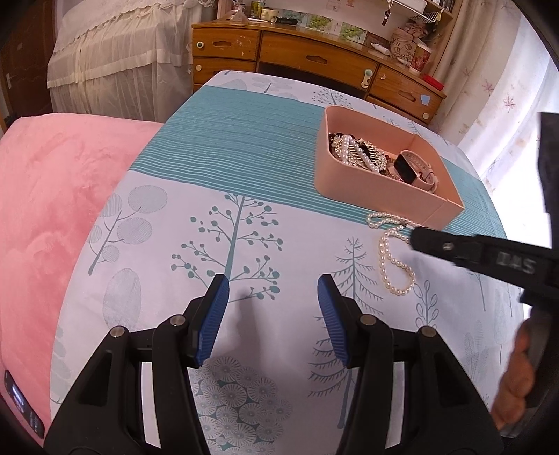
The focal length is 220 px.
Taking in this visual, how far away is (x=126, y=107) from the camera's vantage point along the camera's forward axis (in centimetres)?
89.1

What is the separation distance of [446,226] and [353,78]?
30.77 inches

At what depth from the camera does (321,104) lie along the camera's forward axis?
33.1cm

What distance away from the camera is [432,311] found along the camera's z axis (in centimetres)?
15.3

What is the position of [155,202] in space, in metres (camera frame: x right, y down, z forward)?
(-0.108, -0.016, 0.174)

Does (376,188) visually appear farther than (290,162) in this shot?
No

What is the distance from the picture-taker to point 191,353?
0.062 meters

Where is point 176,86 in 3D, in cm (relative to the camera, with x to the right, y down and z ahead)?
(-49.5, -67.7, 85.7)

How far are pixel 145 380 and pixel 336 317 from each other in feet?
0.439

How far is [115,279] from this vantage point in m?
0.130

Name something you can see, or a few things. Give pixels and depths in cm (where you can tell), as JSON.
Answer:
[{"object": "wooden dresser", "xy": [314, 59], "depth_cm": 68.9}, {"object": "tree-print cloth", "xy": [223, 224], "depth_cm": 17.3}, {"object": "pink blanket", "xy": [52, 217]}]

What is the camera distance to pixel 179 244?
0.515 ft

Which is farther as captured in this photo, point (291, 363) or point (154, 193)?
point (154, 193)

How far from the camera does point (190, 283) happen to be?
14.2 centimetres

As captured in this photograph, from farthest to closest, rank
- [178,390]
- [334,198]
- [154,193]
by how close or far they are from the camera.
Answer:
[334,198] → [154,193] → [178,390]

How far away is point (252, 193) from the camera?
0.196m

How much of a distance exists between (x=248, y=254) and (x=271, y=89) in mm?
316

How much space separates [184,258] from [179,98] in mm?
1102
